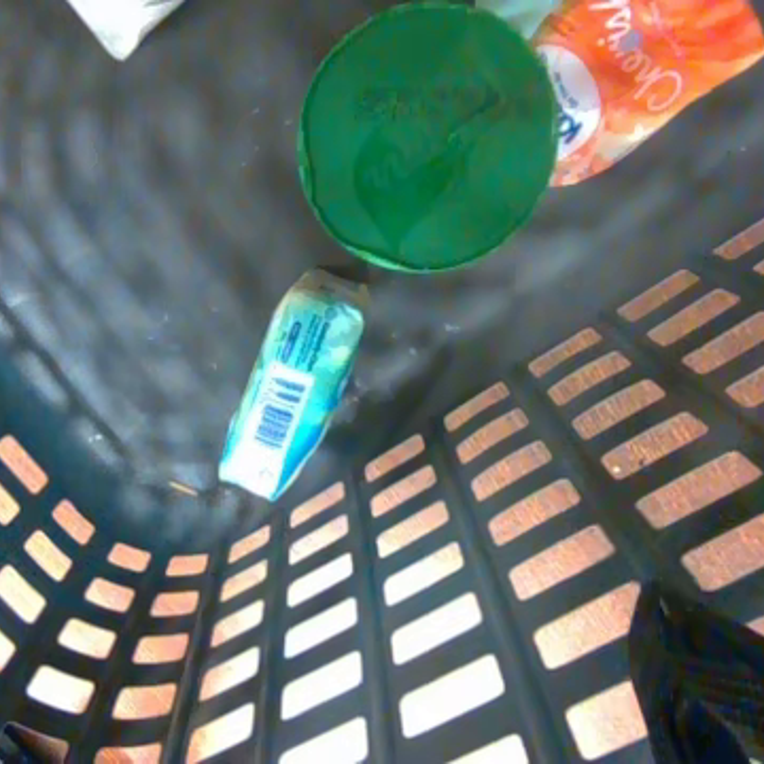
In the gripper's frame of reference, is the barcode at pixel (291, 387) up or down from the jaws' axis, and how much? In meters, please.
0.03 meters down
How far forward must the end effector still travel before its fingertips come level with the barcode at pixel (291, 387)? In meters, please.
0.13 meters
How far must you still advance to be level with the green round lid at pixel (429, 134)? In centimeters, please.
11 centimeters
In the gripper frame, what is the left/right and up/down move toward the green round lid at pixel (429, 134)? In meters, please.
0.03 meters right, then 0.05 meters up
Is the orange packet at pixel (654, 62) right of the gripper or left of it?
right
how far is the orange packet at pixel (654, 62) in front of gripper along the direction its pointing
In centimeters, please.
17 centimeters
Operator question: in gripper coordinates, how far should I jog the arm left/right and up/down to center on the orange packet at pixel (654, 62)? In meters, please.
0.11 meters right, then 0.07 meters up
